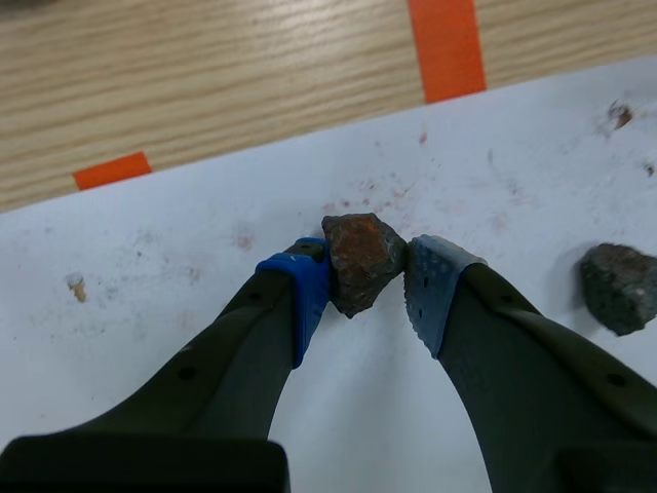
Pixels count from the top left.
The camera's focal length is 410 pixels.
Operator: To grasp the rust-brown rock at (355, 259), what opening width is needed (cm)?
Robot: 2.5 cm
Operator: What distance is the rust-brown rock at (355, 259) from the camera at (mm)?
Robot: 124 mm
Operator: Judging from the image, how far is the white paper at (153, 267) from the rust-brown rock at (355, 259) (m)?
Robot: 0.060 m
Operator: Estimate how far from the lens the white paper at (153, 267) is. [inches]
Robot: 4.6 in
